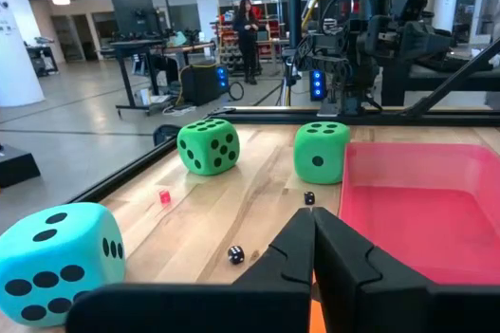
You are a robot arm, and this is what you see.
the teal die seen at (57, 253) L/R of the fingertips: Left
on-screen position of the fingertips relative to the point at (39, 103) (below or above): Below
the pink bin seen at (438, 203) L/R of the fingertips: Right
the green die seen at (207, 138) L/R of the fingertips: Left
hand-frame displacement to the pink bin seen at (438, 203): 19.5 cm right, 13.3 cm down, 27.2 cm forward
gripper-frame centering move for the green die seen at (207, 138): 13.7 cm left, 7.5 cm down
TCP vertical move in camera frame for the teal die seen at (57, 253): Down
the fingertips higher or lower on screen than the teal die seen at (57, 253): Higher
